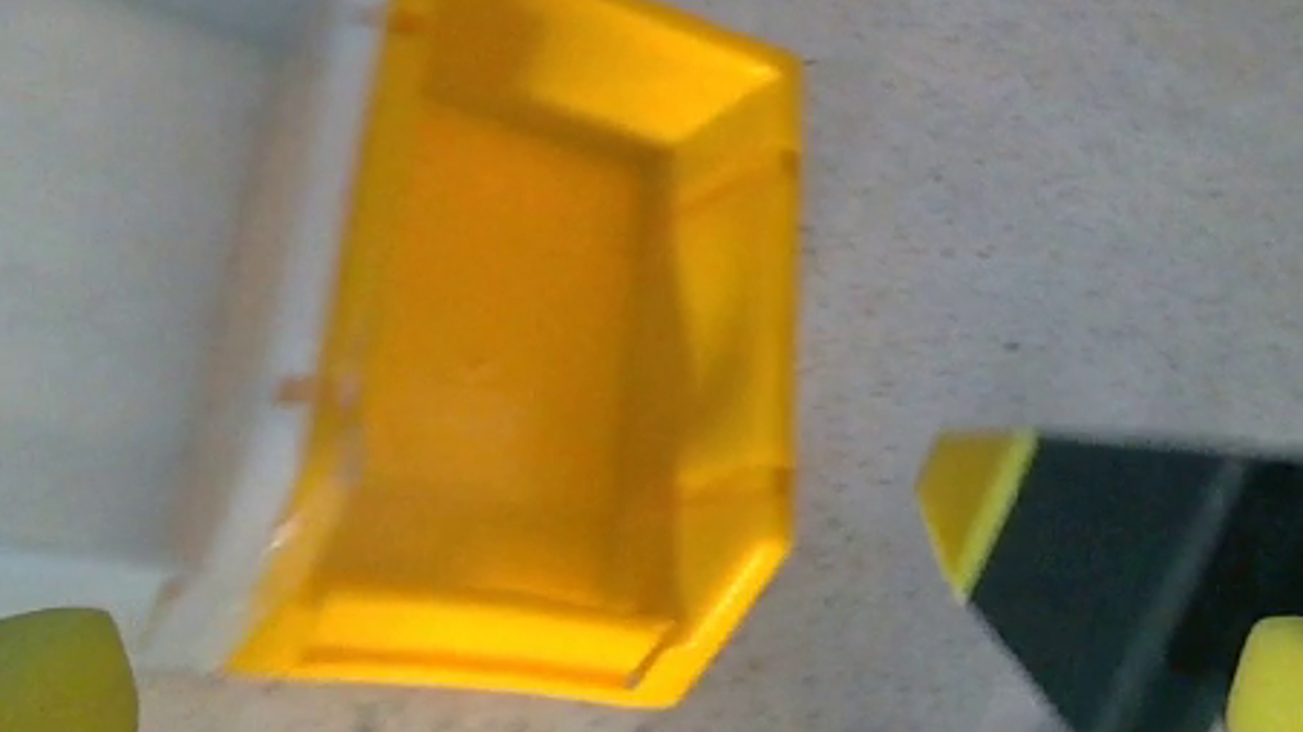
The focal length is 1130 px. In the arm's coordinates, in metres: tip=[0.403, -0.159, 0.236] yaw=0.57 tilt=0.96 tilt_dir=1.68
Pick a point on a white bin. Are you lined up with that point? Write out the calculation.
White bin: at (1, 234)
Going straight down, the gripper lands at: (221, 665)
Offset right in the picture ≈ -0.059 m
Offset up in the picture ≈ 0.100 m
Picture right, in the arm's axes = (cos(yaw), sin(yaw)) = (cos(0.57), sin(0.57)) = (0.842, 0.540)
Picture up, in the arm's axes = (-sin(yaw), cos(yaw)) = (-0.540, 0.842)
Move = offset right × picture right + offset up × picture up = -0.059 × (0.842, 0.540) + 0.100 × (-0.540, 0.842) = (-0.104, 0.052) m
Target = tip + move = (0.403, -0.159) + (-0.104, 0.052) = (0.299, -0.107) m
Length of the move = √((-0.104)² + 0.052²) = 0.116 m
Lined up (within 0.02 m)? 0.116 ≥ 0.02, so no
